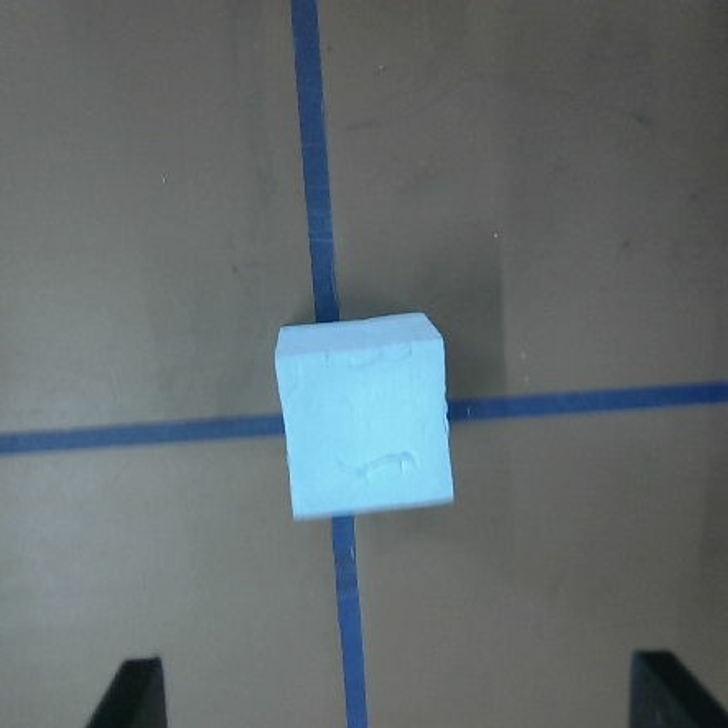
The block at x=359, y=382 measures 5.7 cm across.
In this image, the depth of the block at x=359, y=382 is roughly 26.7 cm.
